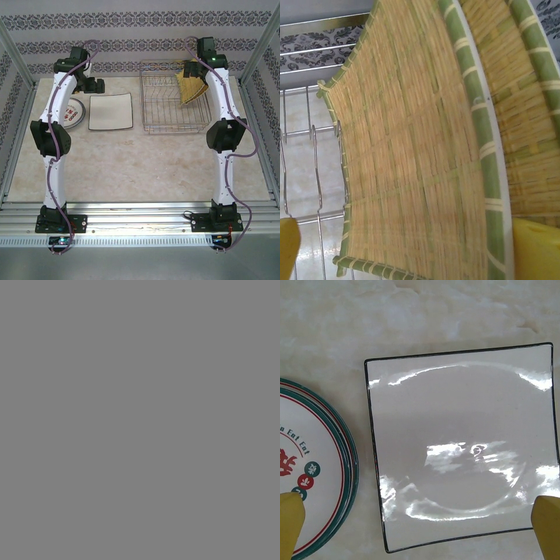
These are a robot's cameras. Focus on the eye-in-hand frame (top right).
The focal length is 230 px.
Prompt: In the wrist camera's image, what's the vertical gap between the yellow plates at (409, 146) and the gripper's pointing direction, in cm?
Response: Offset is 0.3 cm up.

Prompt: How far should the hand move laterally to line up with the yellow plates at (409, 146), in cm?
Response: Roughly 0.8 cm to the right.

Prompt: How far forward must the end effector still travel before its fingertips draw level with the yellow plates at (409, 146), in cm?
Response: About 6.9 cm.

